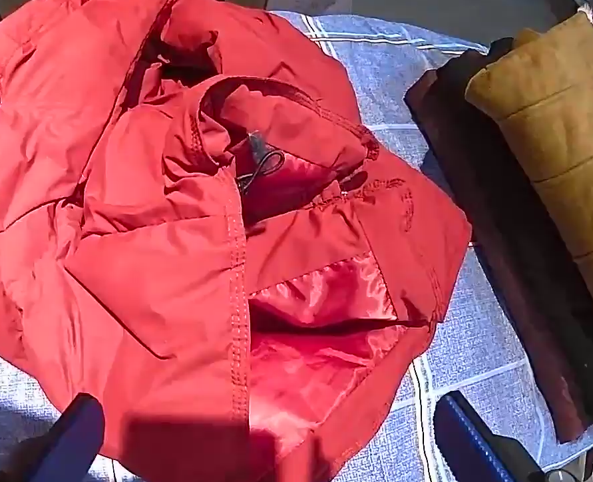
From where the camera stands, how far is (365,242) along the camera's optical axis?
30.8 centimetres

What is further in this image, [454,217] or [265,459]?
[454,217]

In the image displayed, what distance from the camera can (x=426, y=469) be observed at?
379mm

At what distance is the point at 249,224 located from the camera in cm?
32.8

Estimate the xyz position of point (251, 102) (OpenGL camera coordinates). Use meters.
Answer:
(-0.027, 0.088, -0.252)

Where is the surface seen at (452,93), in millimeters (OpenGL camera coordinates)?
(195, 185, -466)

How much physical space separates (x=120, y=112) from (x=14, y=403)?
314mm

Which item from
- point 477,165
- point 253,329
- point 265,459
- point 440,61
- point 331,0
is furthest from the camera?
point 331,0

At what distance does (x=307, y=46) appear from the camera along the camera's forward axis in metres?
0.438

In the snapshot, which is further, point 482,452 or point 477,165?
point 477,165

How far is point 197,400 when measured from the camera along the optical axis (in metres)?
0.215

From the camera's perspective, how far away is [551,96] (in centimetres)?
33.1

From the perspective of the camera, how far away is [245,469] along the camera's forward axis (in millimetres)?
225

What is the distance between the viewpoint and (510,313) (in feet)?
1.502

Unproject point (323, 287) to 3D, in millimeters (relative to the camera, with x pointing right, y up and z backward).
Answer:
(21, -35, -310)

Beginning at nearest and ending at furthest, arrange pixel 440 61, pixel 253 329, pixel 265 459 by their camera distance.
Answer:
pixel 265 459 → pixel 253 329 → pixel 440 61

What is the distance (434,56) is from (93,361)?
0.641 meters

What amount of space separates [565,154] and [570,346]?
8.39 inches

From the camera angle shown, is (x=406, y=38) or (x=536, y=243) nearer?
(x=536, y=243)

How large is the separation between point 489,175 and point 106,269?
417mm

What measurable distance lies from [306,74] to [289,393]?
0.991 feet

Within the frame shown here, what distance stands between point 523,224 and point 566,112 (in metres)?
0.141

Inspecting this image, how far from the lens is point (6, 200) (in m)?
0.262
